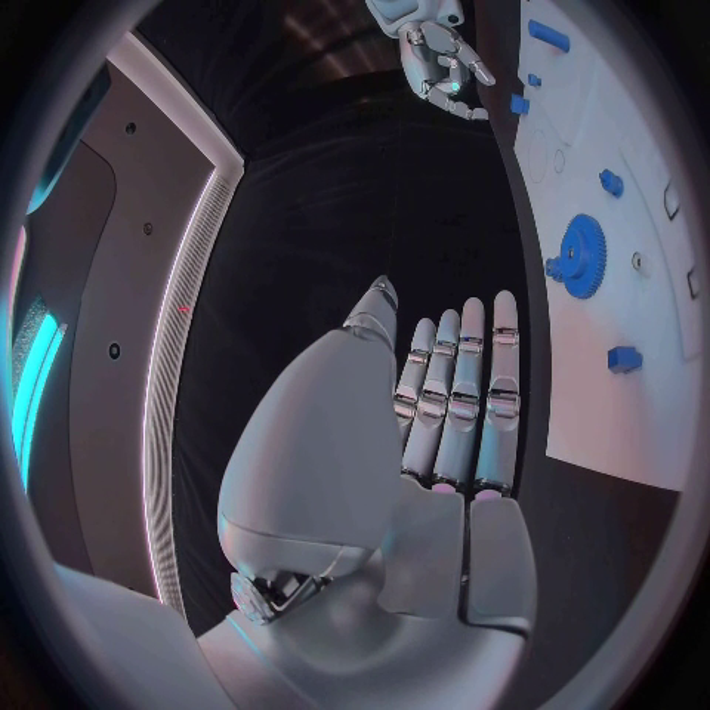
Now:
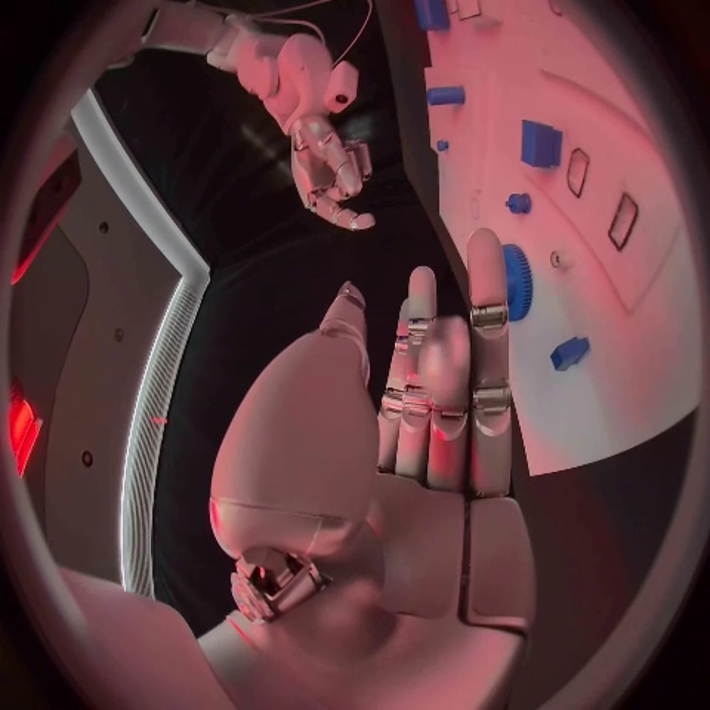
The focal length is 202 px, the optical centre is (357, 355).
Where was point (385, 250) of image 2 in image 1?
[440, 167]
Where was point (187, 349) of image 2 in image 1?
[217, 242]
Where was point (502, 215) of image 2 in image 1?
[590, 183]
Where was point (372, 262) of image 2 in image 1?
[424, 176]
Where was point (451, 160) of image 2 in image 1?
[541, 99]
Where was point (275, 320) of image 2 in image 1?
[313, 217]
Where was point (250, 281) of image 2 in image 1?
[288, 175]
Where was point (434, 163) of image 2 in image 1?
[516, 93]
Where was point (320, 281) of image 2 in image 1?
[365, 184]
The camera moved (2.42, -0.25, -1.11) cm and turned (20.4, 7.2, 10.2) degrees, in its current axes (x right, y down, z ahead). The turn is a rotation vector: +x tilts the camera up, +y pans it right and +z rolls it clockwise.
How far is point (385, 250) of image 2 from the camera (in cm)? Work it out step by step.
Match in image 1: (440, 167)
Lens distortion: too large to triangulate
Estimated depth ≈ 88.8 cm
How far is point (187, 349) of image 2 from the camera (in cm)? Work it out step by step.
Match in image 1: (217, 242)
Lens distortion: too large to triangulate
Estimated depth ≈ 111.8 cm
